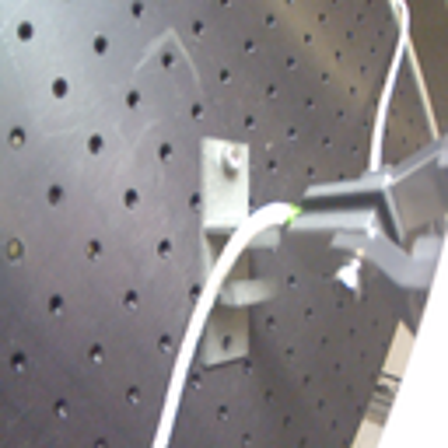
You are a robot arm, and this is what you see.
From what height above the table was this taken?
6.3 inches
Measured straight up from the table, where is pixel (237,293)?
1.1 inches
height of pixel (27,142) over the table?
0.0 inches
